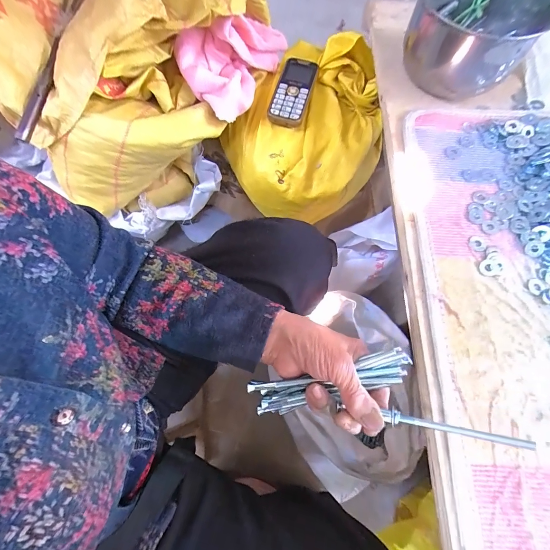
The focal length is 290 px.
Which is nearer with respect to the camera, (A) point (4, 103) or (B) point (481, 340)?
(B) point (481, 340)

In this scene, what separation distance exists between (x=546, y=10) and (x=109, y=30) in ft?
1.924

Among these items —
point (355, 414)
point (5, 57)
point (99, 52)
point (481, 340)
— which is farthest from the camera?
point (5, 57)

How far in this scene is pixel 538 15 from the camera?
41.4 centimetres

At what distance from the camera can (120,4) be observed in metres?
0.338

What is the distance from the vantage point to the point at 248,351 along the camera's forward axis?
0.987 feet

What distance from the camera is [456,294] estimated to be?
0.309m

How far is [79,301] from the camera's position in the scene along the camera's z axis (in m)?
0.237

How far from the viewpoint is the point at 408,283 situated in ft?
1.084

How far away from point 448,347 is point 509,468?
10.8 cm

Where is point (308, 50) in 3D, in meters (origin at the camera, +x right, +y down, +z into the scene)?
(0.061, -0.411, 0.529)

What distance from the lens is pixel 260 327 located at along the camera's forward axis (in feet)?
0.944

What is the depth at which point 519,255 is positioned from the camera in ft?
1.090

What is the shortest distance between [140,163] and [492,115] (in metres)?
0.532

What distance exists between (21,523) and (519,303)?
0.453m

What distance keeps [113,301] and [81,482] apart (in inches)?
6.53

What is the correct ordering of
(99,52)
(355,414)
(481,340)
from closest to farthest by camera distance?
(355,414) → (481,340) → (99,52)

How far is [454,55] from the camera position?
43.5 cm

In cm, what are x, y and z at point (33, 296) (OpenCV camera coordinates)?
(-16.7, 1.5, 19.9)

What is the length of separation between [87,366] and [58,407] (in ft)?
0.174

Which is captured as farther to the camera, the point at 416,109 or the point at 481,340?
the point at 416,109

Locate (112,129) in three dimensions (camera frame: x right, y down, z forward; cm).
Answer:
(-23.3, -20.8, 41.3)
